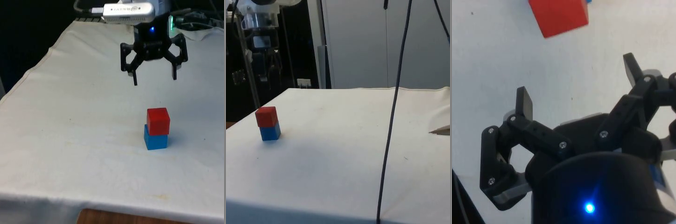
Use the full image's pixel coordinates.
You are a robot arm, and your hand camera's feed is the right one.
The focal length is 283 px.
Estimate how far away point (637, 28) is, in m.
0.387
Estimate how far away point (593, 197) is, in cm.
10.6
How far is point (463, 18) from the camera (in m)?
0.399
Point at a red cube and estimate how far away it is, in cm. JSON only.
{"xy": [558, 16], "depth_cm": 27.4}
